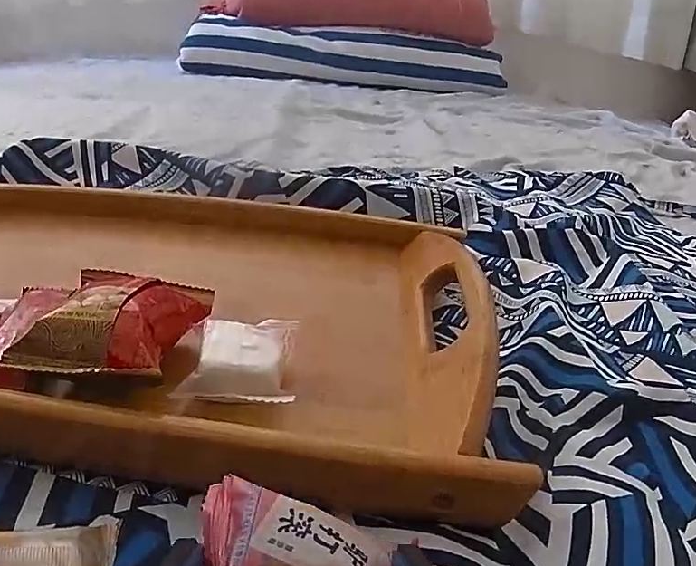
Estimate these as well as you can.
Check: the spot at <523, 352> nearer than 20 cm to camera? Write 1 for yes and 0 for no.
0

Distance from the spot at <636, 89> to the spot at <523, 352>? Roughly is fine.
158 cm

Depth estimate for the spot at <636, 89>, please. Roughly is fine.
162 cm

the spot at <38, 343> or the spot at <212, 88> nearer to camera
the spot at <38, 343>

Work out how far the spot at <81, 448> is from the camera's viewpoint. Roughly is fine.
21 cm

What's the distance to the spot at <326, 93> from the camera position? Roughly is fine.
108 cm

